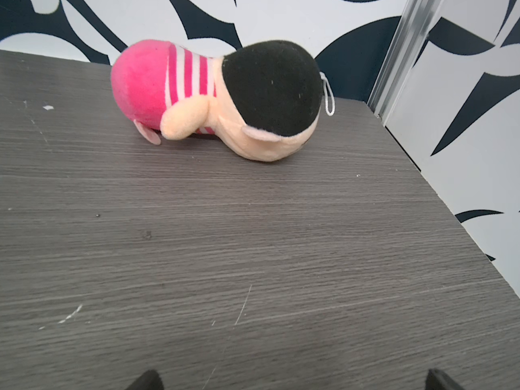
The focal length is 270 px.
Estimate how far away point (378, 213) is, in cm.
27.2
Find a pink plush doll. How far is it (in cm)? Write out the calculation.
Pixel: (249, 95)
Edges: (115, 100), (320, 101)
Apparent size = √((320 − 115)² + (101 − 100)²) = 205 px
Actual size ≈ 17.2 cm
Distance from the camera = focal length × actual size ÷ apparent size = 270 × 17.2 ÷ 205 = 22.7 cm
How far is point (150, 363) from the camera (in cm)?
14.3
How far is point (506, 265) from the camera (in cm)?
31.5
